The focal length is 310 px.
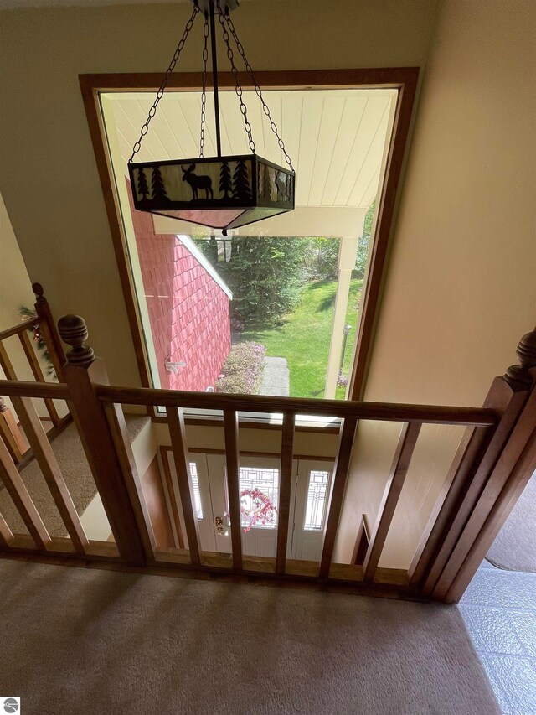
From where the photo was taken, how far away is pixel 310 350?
284 cm

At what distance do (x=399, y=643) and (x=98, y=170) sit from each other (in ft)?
9.11

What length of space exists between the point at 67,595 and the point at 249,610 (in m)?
0.72

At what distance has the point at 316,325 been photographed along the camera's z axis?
275 cm

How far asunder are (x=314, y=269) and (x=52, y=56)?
1983 mm

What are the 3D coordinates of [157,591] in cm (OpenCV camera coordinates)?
(-44, 94, 126)

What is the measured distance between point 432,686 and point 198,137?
3.08 metres

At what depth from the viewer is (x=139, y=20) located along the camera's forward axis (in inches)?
63.3

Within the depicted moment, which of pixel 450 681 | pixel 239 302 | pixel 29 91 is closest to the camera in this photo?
pixel 450 681

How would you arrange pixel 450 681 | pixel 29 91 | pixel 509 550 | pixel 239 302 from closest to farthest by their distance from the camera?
pixel 450 681, pixel 509 550, pixel 29 91, pixel 239 302

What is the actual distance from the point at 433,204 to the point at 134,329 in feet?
6.85

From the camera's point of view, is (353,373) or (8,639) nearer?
(8,639)

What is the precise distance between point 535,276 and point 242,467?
2.77 m

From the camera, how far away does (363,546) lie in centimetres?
236

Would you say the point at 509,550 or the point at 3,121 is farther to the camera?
the point at 3,121

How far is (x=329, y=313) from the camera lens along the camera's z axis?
269 centimetres

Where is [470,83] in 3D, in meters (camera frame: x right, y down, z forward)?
(0.75, -1.02, 1.17)

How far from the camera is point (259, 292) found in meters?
2.62

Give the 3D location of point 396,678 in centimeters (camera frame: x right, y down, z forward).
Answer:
(42, 105, 103)

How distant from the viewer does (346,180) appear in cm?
236

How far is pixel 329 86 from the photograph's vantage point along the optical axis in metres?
1.66

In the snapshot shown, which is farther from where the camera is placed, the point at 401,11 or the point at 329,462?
the point at 329,462

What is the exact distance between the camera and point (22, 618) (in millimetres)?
1175
